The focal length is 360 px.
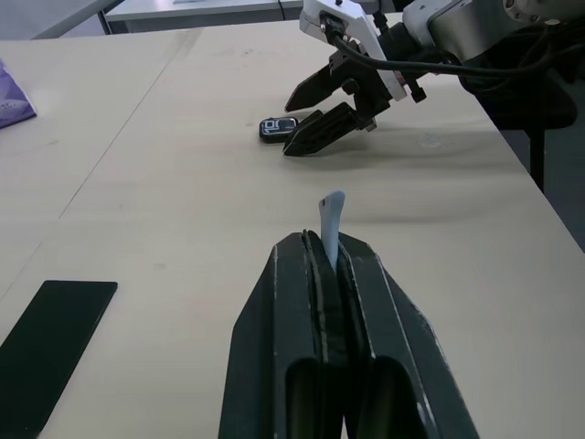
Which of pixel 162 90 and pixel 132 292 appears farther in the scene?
pixel 162 90

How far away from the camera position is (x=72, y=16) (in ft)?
3.117

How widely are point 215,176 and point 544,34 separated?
29.2 cm

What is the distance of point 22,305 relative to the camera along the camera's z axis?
0.237m

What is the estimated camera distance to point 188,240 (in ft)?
0.871

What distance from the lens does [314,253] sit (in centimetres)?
7.6

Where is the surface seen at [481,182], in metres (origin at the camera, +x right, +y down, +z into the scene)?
(0.153, -0.027, 0.284)

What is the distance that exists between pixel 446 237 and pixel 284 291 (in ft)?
0.688

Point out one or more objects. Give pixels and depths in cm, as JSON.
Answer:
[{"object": "strap", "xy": [331, 219], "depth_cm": 7.6}]

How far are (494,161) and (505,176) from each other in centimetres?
2.1

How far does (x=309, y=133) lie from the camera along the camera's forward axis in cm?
31.7

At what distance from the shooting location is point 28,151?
38.0cm

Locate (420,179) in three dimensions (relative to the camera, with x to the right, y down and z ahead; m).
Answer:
(0.107, -0.030, 0.292)

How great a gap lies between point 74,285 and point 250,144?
193mm

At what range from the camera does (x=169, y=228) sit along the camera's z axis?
0.277 meters

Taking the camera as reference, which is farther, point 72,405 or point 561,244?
point 561,244

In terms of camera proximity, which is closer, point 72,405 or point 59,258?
point 72,405

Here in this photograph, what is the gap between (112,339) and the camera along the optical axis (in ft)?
0.698
